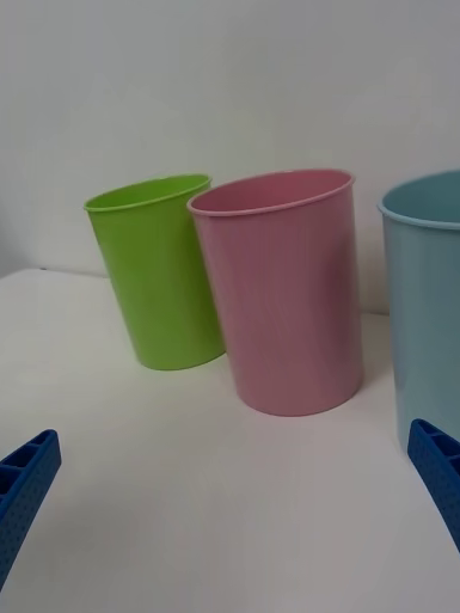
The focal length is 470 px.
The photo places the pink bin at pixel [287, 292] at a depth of 42.4 cm.
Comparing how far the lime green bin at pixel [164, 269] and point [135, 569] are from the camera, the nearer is point [135, 569].
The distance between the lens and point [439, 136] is 52.2 cm.
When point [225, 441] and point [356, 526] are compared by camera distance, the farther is point [225, 441].
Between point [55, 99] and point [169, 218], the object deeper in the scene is point [55, 99].
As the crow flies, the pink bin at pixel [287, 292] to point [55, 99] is 68.6 cm.
